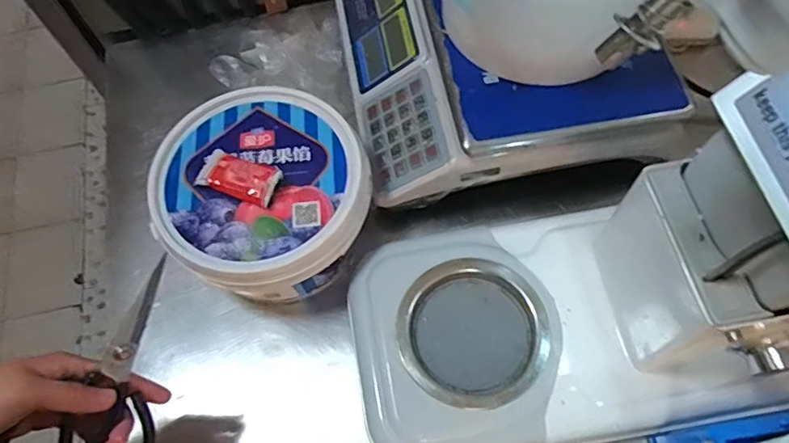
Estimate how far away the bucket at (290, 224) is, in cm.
56.6
